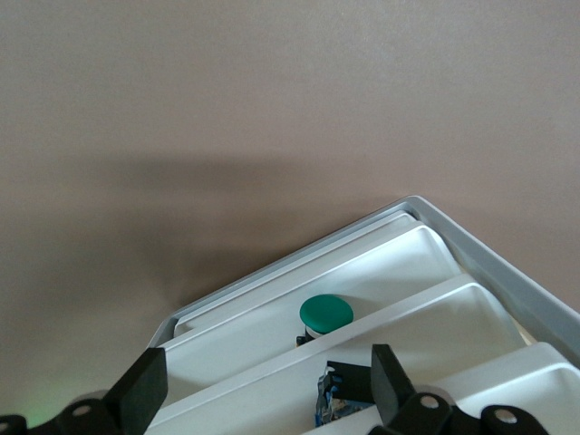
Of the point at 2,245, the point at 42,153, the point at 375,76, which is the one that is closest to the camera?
the point at 375,76

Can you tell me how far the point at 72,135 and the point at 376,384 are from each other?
0.32 metres

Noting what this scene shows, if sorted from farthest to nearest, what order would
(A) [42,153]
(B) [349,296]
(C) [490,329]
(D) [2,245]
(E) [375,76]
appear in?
1. (D) [2,245]
2. (A) [42,153]
3. (E) [375,76]
4. (B) [349,296]
5. (C) [490,329]

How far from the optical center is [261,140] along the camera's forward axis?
31.3 centimetres

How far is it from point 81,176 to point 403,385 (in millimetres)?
329

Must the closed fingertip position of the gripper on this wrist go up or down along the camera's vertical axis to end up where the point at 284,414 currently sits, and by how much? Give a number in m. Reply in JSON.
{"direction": "down", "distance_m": 0.057}

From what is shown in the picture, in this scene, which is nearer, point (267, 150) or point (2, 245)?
point (267, 150)

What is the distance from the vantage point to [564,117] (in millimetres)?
302

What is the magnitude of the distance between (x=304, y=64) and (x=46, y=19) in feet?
0.69

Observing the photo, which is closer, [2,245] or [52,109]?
[52,109]

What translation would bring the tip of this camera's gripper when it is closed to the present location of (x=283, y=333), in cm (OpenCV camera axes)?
(0.3, 2.7, 11.5)

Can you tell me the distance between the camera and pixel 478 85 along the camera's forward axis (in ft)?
0.96

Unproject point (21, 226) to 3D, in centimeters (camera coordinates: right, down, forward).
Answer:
(-26.8, 0.5, 34.4)

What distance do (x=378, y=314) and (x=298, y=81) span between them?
202mm

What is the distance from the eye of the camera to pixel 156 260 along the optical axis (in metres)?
0.36

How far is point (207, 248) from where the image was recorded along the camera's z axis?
351 millimetres

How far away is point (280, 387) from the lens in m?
0.21

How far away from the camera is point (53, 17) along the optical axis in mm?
280

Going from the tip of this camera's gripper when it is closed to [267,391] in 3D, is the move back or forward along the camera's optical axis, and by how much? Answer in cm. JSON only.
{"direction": "forward", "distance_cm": 4.3}

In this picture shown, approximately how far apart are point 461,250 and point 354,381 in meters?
0.10

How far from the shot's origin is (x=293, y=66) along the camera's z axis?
291mm

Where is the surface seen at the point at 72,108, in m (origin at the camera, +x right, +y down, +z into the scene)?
(-0.193, -0.099, 0.304)

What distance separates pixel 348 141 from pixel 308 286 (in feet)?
0.44

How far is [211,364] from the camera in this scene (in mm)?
289

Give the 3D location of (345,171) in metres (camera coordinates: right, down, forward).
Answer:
(0.048, -0.046, 0.322)

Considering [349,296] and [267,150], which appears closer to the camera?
[349,296]

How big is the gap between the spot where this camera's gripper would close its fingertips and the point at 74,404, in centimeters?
8.2
